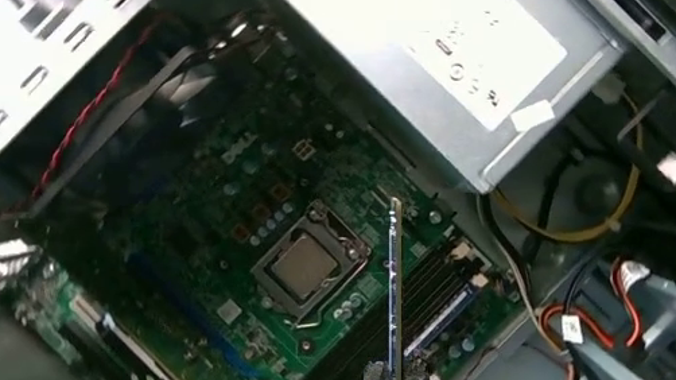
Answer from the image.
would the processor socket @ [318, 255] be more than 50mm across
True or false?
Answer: true
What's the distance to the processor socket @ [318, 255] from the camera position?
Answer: about 341mm
